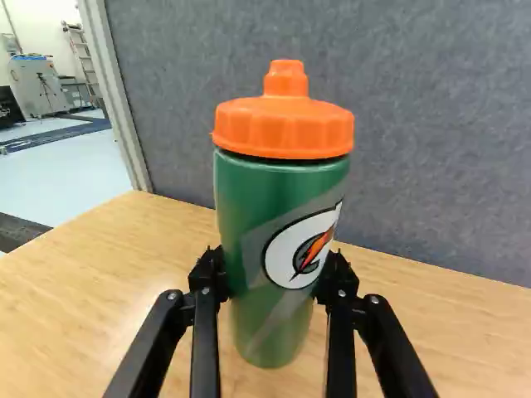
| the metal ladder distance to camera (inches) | 166.5 |
